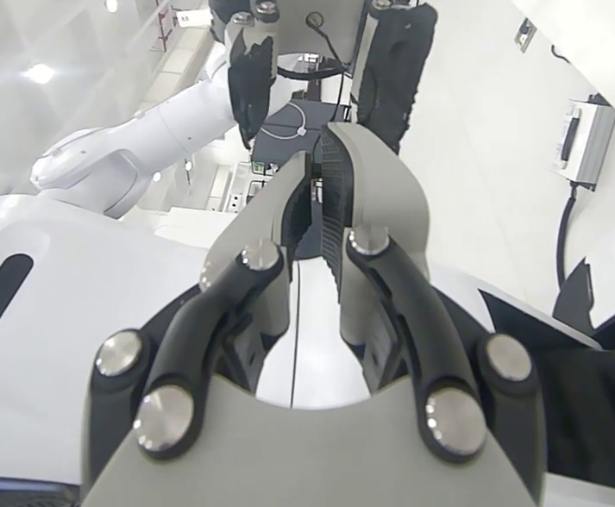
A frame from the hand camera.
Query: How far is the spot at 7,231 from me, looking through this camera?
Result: approximately 15.1 in
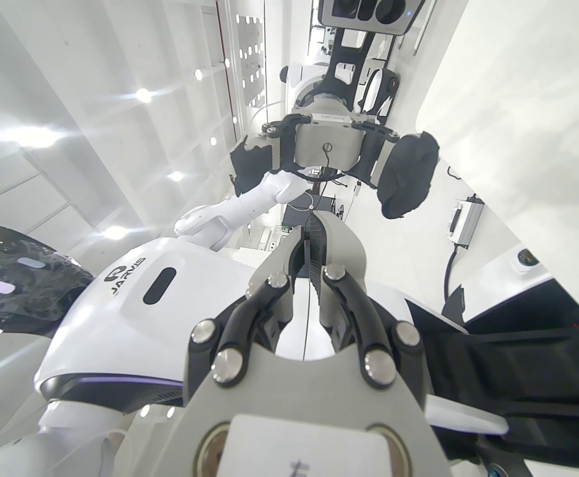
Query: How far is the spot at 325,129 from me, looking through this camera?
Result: approximately 6.5 in
